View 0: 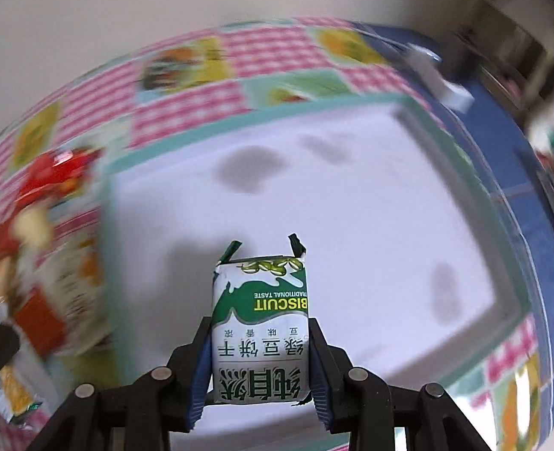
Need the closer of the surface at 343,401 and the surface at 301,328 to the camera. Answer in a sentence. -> The surface at 343,401 sits closer.
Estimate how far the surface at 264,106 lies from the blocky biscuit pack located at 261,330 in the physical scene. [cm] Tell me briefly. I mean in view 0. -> Best guess: 22.1cm.
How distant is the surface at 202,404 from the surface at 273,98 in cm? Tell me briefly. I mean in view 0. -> Straight line: 26.5cm.
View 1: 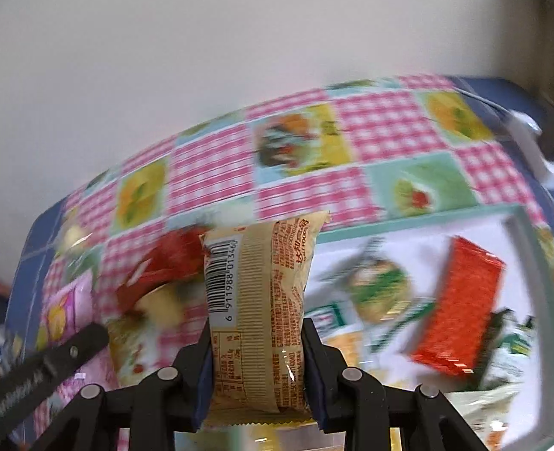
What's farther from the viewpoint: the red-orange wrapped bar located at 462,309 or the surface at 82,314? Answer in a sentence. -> The red-orange wrapped bar located at 462,309 is further away.
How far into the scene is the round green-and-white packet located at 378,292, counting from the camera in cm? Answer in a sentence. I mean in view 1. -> The round green-and-white packet located at 378,292 sits about 18.5cm away.
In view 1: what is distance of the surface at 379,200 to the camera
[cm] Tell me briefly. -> Around 25.5cm.
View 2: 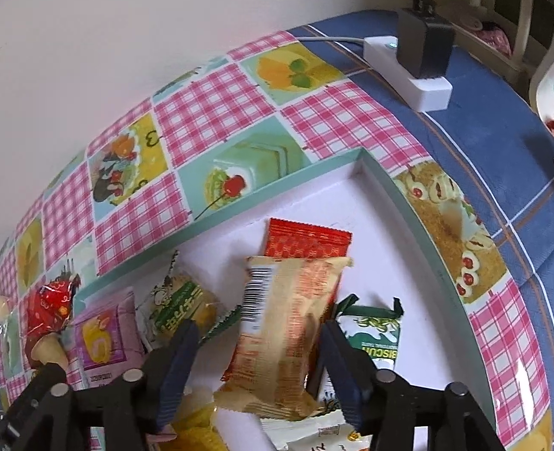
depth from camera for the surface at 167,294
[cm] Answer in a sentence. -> I'd estimate 17.7cm.
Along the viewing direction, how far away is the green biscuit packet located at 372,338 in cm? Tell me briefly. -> About 12.9cm from the camera.
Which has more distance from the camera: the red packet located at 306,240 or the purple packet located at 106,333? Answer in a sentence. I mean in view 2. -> The red packet is more distant.
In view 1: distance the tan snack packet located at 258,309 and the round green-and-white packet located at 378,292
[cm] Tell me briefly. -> 13.0cm or so.
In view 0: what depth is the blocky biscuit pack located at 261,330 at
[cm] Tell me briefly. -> Roughly 9.4cm.
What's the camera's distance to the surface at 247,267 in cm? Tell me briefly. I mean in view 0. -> 10.6cm.
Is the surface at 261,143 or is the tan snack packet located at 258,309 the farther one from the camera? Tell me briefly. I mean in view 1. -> Probably the surface at 261,143.
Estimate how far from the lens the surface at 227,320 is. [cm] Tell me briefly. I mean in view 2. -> 16.9cm.
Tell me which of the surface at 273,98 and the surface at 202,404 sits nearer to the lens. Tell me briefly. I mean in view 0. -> The surface at 202,404, it seems.
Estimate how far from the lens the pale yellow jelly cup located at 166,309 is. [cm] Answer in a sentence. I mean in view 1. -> The pale yellow jelly cup located at 166,309 sits about 22.6cm away.
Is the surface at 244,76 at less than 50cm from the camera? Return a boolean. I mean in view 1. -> True
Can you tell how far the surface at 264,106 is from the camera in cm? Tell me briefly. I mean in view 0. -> Estimated at 24.7cm.
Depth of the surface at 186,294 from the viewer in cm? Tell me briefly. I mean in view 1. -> Close to 25.8cm.
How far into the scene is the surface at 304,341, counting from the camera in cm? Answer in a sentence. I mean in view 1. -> The camera is 9.1cm from the surface at 304,341.
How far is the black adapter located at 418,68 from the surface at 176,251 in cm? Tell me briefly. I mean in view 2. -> Around 27.3cm, point to point.
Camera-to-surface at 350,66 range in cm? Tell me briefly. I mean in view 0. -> Approximately 28.5cm.
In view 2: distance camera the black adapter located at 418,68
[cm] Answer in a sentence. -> That's 18.8cm.
